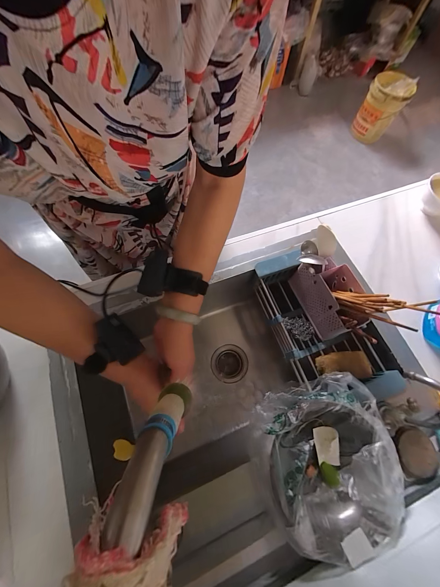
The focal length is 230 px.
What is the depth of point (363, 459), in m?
0.36
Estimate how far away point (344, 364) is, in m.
0.52
